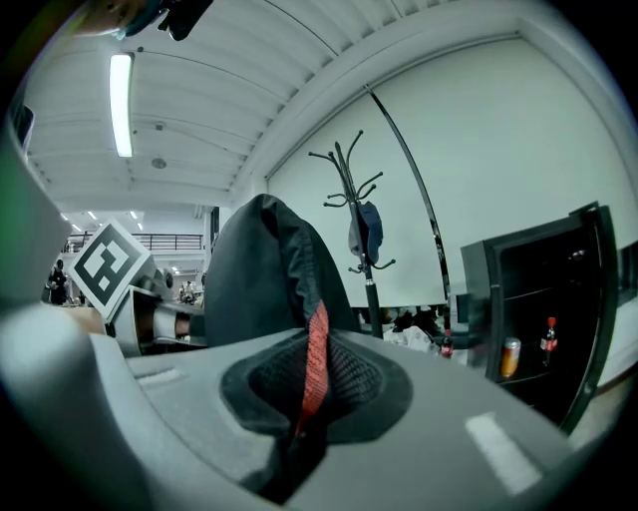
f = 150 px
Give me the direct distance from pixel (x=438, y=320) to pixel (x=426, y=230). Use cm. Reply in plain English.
Roughly 78.1 centimeters.
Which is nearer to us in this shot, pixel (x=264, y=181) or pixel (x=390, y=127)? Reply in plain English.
Pixel (x=390, y=127).
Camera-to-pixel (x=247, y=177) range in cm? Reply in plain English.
211.1 centimeters, roughly.
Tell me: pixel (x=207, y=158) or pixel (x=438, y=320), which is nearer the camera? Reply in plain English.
Pixel (x=438, y=320) is the nearer one.
